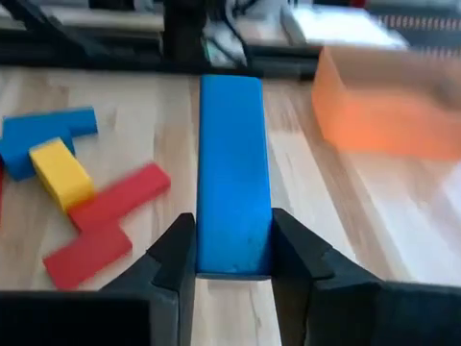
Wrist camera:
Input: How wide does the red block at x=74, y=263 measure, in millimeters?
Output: 30 mm.
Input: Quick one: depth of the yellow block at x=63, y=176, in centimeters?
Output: 25.6 cm.
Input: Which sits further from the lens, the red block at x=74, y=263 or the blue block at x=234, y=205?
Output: The red block.
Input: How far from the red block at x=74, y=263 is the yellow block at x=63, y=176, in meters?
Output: 0.073 m.
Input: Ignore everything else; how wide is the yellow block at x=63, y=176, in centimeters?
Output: 3.2 cm.
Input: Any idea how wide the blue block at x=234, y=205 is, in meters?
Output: 0.024 m.
